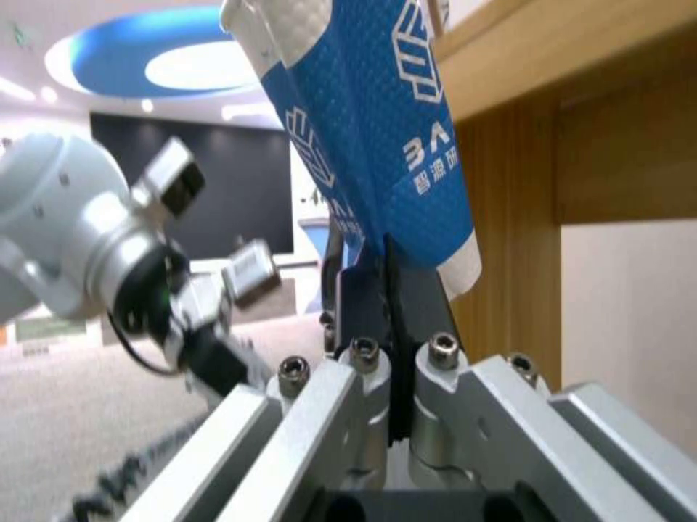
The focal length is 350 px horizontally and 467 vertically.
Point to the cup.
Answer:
(377, 124)

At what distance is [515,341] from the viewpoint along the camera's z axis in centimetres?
73.3

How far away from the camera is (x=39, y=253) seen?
0.263m

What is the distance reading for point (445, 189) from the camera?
137 mm

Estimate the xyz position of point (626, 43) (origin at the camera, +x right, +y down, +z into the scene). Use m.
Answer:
(0.239, -0.141, 0.303)

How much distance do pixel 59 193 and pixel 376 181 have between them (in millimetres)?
264

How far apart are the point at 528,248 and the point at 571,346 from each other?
1.631ft

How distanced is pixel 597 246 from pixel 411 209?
1066 millimetres

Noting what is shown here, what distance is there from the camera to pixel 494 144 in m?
0.645

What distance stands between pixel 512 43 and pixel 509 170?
0.291 metres

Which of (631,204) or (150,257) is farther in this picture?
(631,204)

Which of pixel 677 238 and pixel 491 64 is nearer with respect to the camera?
pixel 491 64

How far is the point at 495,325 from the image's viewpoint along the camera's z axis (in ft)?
2.344

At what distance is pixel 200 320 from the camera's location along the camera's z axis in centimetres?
25.6

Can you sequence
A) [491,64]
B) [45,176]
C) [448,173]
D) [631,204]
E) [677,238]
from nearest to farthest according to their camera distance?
[448,173], [45,176], [491,64], [631,204], [677,238]

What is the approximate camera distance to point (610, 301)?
947 mm

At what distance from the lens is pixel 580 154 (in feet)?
2.169

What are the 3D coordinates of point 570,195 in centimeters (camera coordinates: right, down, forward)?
(43.2, -9.5, 68.6)
